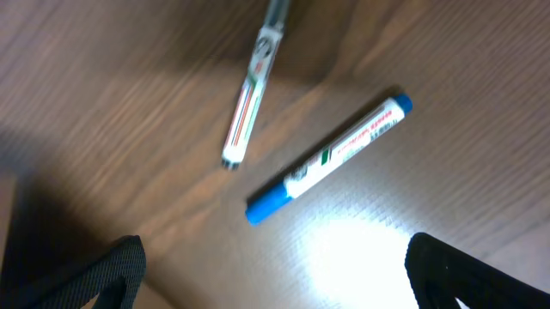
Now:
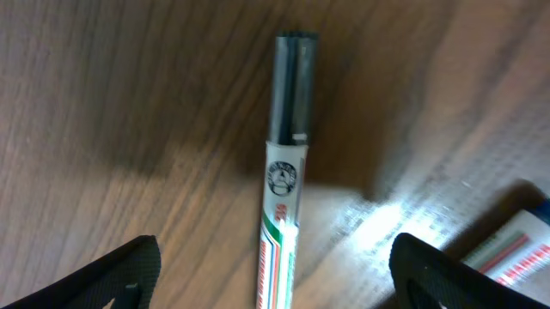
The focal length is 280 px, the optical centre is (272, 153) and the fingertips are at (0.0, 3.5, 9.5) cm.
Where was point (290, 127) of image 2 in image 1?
[276, 18]
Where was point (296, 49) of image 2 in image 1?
out of view
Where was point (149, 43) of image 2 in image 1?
out of view
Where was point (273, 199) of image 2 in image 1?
[256, 60]
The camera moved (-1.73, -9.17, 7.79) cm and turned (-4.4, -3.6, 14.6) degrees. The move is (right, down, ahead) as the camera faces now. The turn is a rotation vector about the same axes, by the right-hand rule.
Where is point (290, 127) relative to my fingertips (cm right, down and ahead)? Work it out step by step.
Match in image 1: (276, 18)
Lens distortion: small
Without the rotation = (276, 18) rotated by (4.4, 3.6, -14.6) degrees = (256, -8)
Parallax in y = -8 - 127 = -135 px
Pixels from centre = -8 - 153 = -161 px
Depth = (focal length · move down - pixels from centre · move ahead) / parallax = (280 · (-9.17) - (-161) · 7.79) / (-135) = (-2567.6 - (-1254.19)) / (-135) = -1313.41 / (-135) = 9.7 cm
Right of the camera = (x - centre x) · depth / focal length = (290 - 272) · 9.7 / 280 = 0.6 cm
Down from the camera = (y - centre y) · depth / focal length = (127 - 153) · 9.7 / 280 = -0.9 cm
From the fingertips = (right, down, depth) - fingertips = (0.6, -0.9, 9.7) - (0.0, 3.5, 9.5) = (0.6, -4.4, 0.2) cm
Is that point where the fingertips would close? no
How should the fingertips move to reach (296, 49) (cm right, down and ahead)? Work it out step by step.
Match in image 1: out of view, so can't triangulate
Depth by eye ≈ 9.3 cm
Right of the camera = (x - centre x) · depth / focal length = (296 - 272) · 9.3 / 280 = 0.8 cm
Down from the camera = (y - centre y) · depth / focal length = (49 - 153) · 9.3 / 280 = -3.5 cm
From the fingertips = (right, down, depth) - fingertips = (0.8, -3.5, 9.3) - (0.0, 3.5, 9.5) = (0.8, -7.0, -0.2) cm
Is that point where the fingertips would close? no
